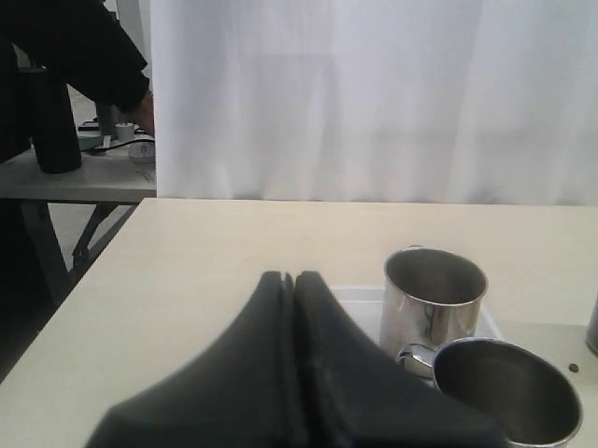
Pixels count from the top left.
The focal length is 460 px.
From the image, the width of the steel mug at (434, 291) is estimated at 7.5cm.
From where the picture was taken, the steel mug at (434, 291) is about 42.2cm away.
